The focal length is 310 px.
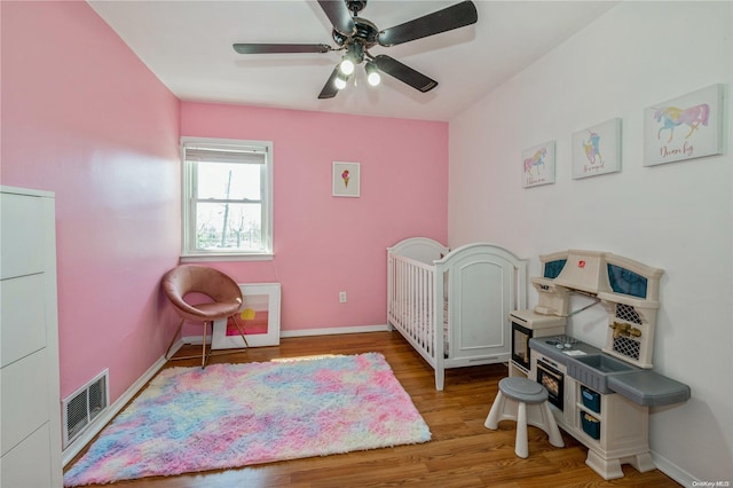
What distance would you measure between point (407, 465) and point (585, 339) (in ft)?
4.39

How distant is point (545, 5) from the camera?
1754 millimetres

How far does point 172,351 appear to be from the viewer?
2955 millimetres

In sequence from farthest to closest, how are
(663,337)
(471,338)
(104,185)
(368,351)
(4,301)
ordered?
(368,351) > (471,338) > (104,185) > (663,337) > (4,301)

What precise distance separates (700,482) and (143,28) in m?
3.83

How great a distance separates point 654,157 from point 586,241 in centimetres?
58

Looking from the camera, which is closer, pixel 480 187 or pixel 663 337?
pixel 663 337

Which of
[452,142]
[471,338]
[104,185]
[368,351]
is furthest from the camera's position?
[452,142]

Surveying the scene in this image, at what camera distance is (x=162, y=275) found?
8.98ft

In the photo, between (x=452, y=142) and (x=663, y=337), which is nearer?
(x=663, y=337)

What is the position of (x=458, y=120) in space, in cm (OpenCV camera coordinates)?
(102, -137, 349)

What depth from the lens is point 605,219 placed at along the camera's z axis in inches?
72.2

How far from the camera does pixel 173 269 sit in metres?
2.87

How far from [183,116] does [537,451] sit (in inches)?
155

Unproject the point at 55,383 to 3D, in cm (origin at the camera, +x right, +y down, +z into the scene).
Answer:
(-122, 55, 123)

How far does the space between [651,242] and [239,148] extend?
3.38 metres

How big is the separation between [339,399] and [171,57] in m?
2.75

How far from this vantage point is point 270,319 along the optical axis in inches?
128

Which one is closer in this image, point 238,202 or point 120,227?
point 120,227

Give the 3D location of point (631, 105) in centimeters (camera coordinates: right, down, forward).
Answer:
(142, -74, 168)

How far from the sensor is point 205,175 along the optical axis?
3.29 metres

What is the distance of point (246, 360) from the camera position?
112 inches

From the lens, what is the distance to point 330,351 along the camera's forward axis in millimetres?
3033
